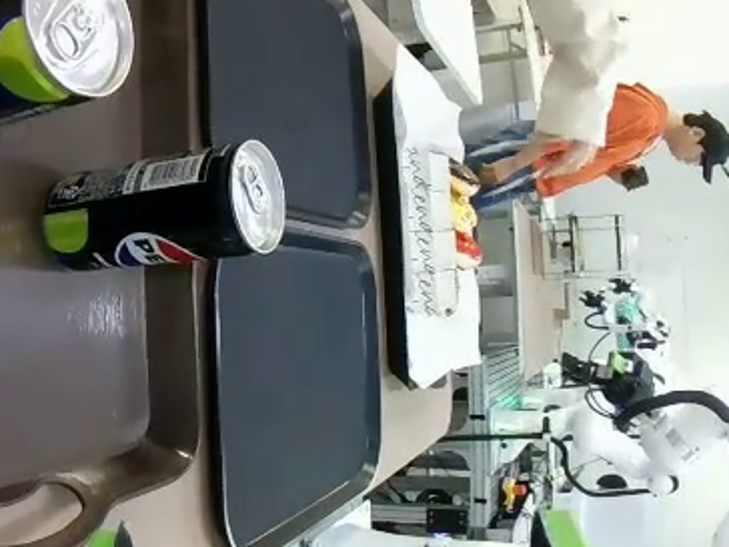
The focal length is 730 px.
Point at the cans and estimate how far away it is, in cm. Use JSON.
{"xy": [173, 205], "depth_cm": 31.5}
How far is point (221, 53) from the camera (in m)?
0.534
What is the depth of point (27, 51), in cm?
20.2
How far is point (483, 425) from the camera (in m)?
2.769
